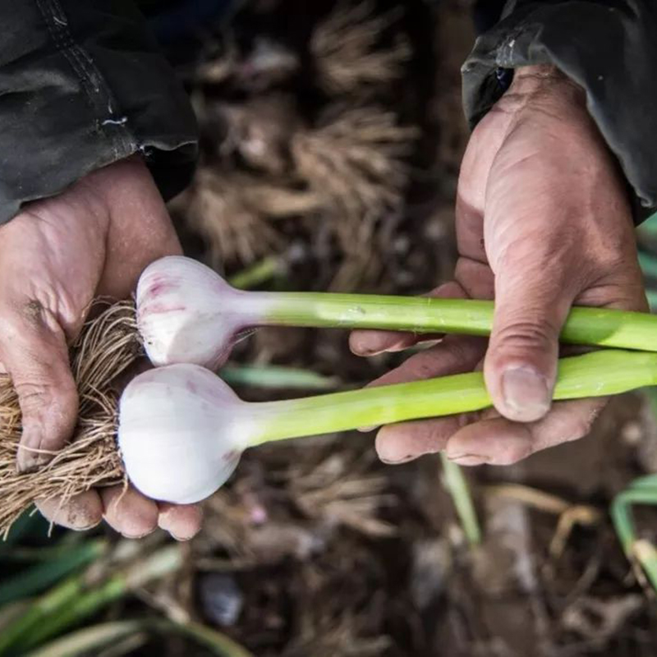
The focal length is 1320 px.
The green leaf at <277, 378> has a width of 11 mm.
